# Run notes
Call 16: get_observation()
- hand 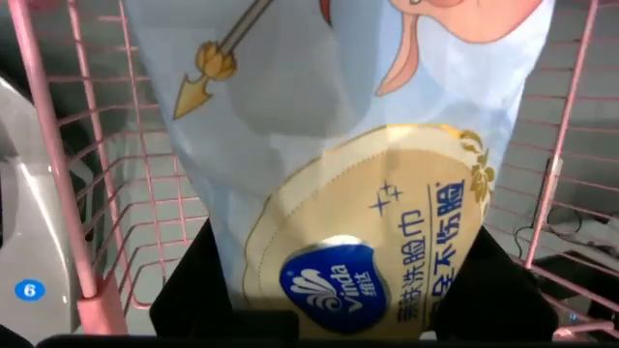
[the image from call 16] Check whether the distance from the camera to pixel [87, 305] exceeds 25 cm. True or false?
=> False.
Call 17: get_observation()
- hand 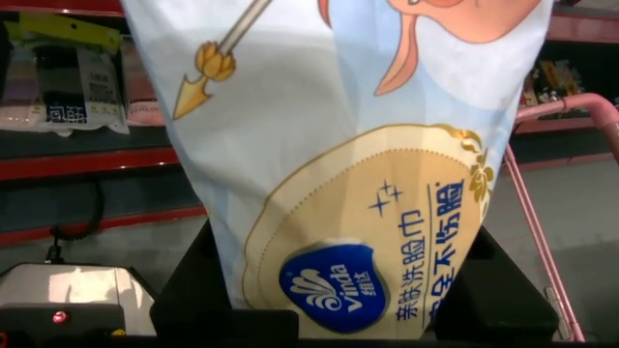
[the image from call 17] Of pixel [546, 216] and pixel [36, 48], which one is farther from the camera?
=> When pixel [36, 48] and pixel [546, 216] are compared by camera distance, the farther is pixel [546, 216].
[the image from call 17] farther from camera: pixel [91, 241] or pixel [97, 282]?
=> As for pixel [91, 241] and pixel [97, 282], the farther away is pixel [91, 241].
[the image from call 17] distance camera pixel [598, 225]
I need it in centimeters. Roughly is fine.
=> Pixel [598, 225] appears at a camera distance of 158 cm.
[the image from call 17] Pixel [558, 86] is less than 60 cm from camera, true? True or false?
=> False.
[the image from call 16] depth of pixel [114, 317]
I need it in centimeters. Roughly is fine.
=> The image puts pixel [114, 317] at a depth of 19 cm.
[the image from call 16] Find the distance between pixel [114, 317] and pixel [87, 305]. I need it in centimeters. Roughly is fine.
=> Pixel [114, 317] and pixel [87, 305] sit about 2 cm from each other.
